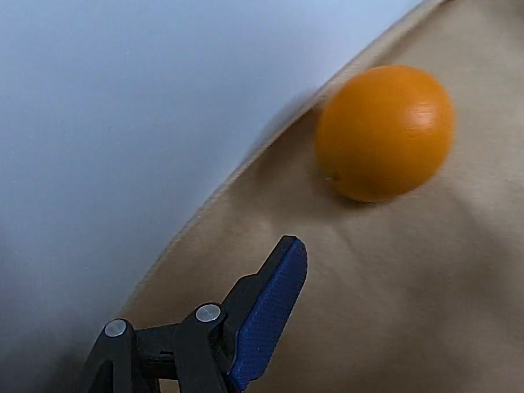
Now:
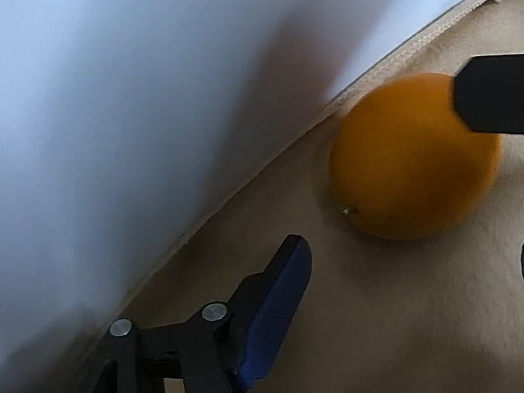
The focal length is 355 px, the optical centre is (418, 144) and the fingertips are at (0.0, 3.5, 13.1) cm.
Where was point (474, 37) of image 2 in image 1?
[439, 31]
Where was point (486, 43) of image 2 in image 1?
[450, 35]
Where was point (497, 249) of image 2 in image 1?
[465, 214]
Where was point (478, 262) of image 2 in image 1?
[450, 227]
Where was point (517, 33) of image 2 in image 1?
[480, 24]
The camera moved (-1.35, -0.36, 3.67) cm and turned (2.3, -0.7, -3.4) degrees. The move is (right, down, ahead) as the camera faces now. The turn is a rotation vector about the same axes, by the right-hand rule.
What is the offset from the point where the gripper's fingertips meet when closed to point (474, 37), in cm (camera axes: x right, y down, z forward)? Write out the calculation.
Match in image 1: (439, 31)
Lens distortion: small
Without the rotation = (439, 31) rotated by (-2.3, 0.7, 3.4) degrees = (449, 48)
Shift in x = 449 - 474 = -25 px
Pixels from centre = 449 - 418 = 31 px
Depth = (focal length · move right - pixels from centre · move ahead) / shift = (355 · (-1.35) - 31 · 3.67) / (-25) = (-479.25 - 113.77) / (-25) = -593.02 / (-25) = 23.7 cm
Right of the camera ≈ 3.9 cm
Down from the camera ≈ -7.4 cm
Offset = (right, down, depth) - fingertips = (3.9, -7.4, 23.7) - (0.0, 3.5, 13.1) = (3.9, -10.9, 10.6) cm
Would the fingertips close on that exact spot? no
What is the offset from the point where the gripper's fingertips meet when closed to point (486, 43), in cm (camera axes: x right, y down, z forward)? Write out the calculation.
Match in image 1: (450, 35)
Lens distortion: small
Without the rotation = (450, 35) rotated by (-2.3, 0.7, 3.4) degrees = (460, 52)
Shift in x = 460 - 486 = -26 px
Pixels from centre = 460 - 418 = 42 px
Depth = (focal length · move right - pixels from centre · move ahead) / shift = (355 · (-1.35) - 42 · 3.67) / (-26) = (-479.25 - 154.14) / (-26) = -633.39 / (-26) = 24.4 cm
Right of the camera ≈ 4.8 cm
Down from the camera ≈ -7.2 cm
Offset = (right, down, depth) - fingertips = (4.8, -7.2, 24.4) - (0.0, 3.5, 13.1) = (4.8, -10.7, 11.3) cm
Would the fingertips close on that exact spot? no
